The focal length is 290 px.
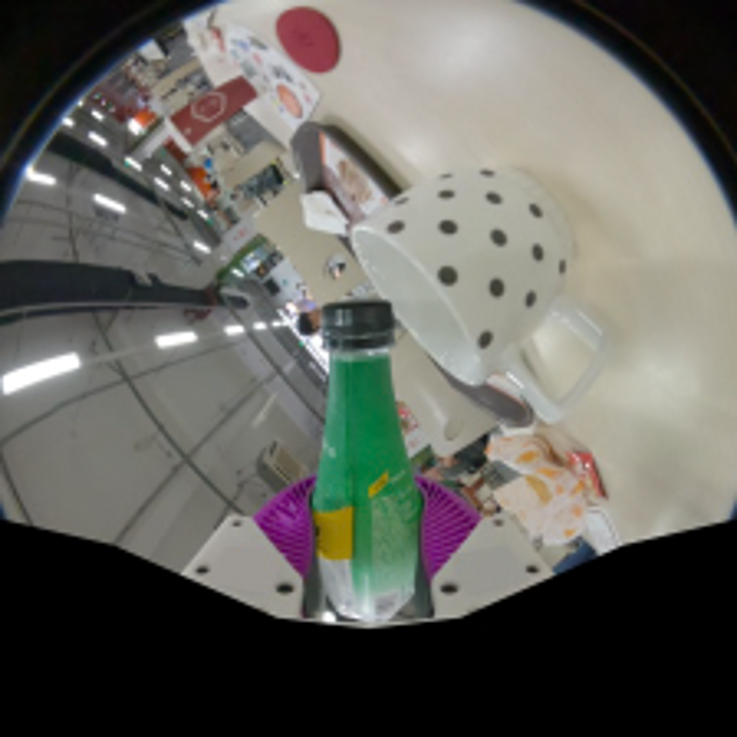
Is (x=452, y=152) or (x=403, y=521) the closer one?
(x=403, y=521)

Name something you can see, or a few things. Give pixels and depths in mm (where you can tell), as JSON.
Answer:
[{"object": "white table", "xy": [560, 100]}, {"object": "green plastic bottle", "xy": [366, 445], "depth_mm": 100}]

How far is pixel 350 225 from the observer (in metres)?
0.378

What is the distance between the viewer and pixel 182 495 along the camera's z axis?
9.188 feet

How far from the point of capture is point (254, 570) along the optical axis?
6.3cm

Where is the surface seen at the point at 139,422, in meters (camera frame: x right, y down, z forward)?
(-2.997, 0.727, 2.761)

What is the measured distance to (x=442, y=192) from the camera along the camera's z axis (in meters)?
0.088

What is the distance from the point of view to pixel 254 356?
21.945ft

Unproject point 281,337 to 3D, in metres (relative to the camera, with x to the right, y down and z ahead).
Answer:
(-2.423, -0.808, 7.552)

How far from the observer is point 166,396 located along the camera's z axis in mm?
3531

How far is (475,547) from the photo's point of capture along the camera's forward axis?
0.244 feet

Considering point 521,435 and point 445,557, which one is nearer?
point 445,557

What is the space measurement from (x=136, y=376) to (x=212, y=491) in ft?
6.502

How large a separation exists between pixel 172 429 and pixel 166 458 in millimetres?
548

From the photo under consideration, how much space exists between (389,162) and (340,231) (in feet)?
0.808

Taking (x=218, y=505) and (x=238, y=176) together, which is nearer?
(x=238, y=176)

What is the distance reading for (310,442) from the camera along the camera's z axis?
22.948ft

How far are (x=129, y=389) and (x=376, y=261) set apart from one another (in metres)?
4.223
